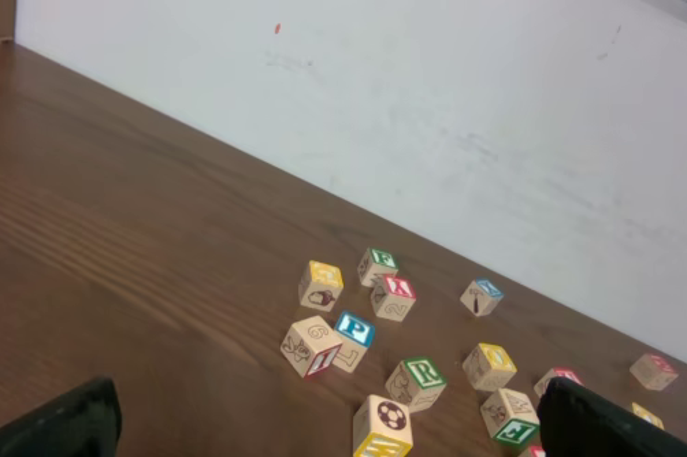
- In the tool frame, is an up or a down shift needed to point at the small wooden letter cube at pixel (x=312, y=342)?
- Down
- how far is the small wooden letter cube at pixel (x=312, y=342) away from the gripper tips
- 0.228m
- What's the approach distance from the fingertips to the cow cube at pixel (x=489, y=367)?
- 0.232m
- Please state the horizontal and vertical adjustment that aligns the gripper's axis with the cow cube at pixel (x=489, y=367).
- Right: 0.143m and down: 0.193m
